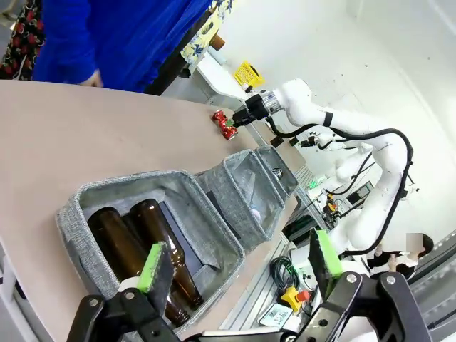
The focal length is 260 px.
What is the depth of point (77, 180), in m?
0.382
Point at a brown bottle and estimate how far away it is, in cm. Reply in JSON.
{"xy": [149, 219], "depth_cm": 40.0}
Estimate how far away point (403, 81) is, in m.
2.666
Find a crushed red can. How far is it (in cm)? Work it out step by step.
Location: (229, 131)
Endpoints: (215, 113), (233, 137)
Span in pixels = sqrt((233 - 215)^2 + (137 - 113)^2) = 30 px
Physical span ≈ 12.1 cm
Depth = focal length * physical span / span in pixels = 260 * 12.1 / 30 = 104.9 cm
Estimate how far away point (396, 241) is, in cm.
304.8
